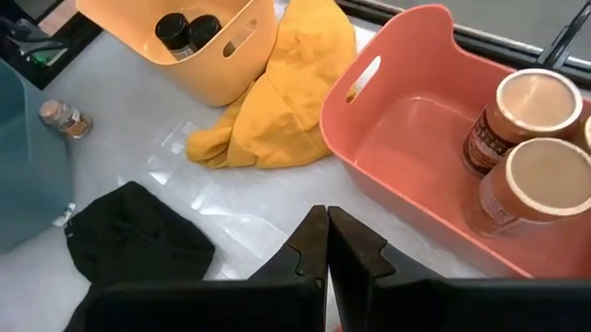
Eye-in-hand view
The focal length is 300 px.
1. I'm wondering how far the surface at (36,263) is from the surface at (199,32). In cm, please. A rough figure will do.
39 centimetres.
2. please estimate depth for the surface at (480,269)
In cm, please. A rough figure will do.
28 centimetres.
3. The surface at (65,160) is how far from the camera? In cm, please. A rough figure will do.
45 centimetres.
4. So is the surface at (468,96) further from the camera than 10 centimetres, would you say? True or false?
True.
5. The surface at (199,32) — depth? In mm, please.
365 millimetres.
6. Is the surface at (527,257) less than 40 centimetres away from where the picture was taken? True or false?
True.
